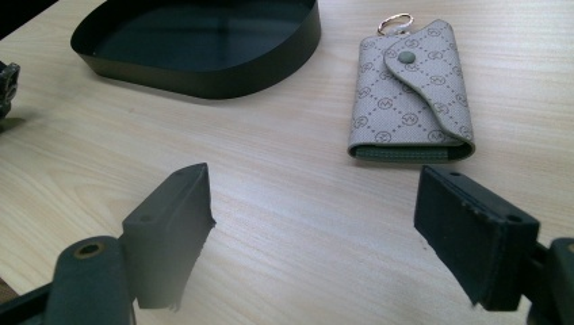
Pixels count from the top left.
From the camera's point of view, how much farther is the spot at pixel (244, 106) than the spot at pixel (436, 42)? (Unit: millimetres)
45

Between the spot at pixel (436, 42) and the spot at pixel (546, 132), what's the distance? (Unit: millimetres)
82

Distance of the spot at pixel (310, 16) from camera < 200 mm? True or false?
False

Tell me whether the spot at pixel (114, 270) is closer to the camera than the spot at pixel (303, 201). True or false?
True

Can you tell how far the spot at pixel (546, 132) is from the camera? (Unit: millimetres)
164

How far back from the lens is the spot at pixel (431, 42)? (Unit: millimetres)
191

